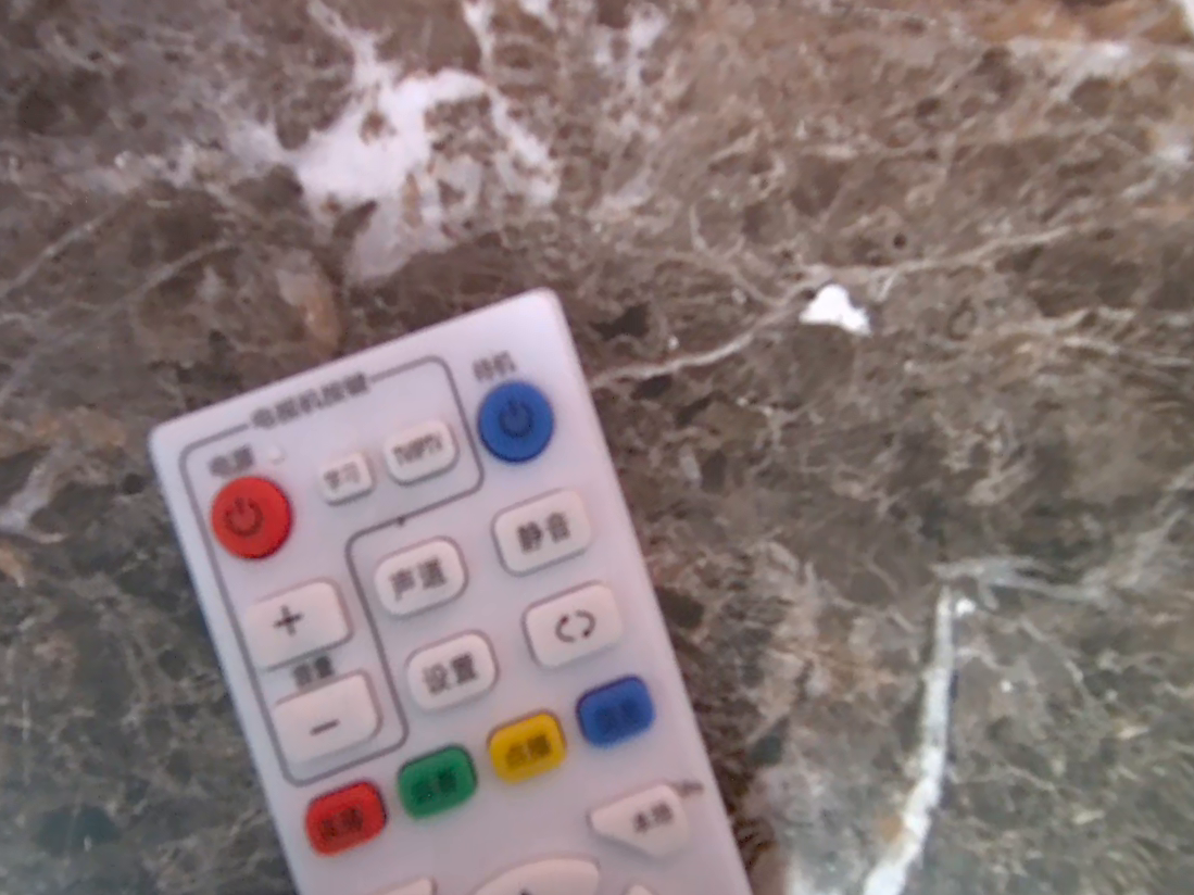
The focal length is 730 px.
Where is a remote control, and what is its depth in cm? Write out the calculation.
Pixel: (401, 515)
Opposite edges: (291, 870), (699, 735)
Span in the image = sqrt((699 - 291)^2 + (870 - 735)^2) = 430 px
True span ≈ 4.7 cm
Distance from the camera = focal length * true span / span in the image = 730 * 4.7 / 430 = 8.0 cm
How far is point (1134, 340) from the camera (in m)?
0.10
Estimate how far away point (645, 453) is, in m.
0.10
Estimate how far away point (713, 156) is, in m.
0.10
